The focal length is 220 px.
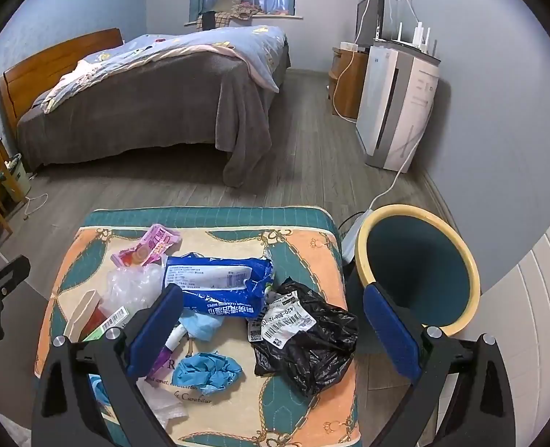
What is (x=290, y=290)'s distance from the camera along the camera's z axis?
274mm

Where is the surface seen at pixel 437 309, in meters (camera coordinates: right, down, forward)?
(0.345, 0.181, 0.356)

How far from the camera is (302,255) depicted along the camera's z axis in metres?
0.34

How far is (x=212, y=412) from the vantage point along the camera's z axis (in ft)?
0.60

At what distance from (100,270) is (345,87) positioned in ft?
5.26

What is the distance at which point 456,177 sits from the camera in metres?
0.64

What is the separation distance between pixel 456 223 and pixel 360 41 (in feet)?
4.16

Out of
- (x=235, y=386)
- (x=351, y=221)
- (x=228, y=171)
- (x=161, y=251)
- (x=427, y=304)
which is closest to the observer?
(x=235, y=386)

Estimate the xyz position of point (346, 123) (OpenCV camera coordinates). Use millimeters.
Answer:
(478, -671, 1344)

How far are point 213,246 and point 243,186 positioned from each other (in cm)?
51.2

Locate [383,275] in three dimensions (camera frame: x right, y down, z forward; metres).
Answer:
(0.270, 0.129, 0.502)

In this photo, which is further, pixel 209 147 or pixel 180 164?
pixel 209 147

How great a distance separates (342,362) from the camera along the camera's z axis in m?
0.20

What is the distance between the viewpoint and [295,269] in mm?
322

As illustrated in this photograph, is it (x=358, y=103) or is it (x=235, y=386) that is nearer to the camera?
(x=235, y=386)

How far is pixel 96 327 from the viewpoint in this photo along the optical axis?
195 mm

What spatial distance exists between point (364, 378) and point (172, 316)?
1.656 feet

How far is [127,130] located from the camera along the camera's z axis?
751 millimetres

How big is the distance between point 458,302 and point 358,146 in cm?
100.8

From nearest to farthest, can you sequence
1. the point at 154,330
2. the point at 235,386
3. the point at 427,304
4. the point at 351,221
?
the point at 154,330
the point at 235,386
the point at 427,304
the point at 351,221

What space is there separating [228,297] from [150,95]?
80.8 cm

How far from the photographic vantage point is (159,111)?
686 mm

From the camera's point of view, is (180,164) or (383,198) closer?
(383,198)
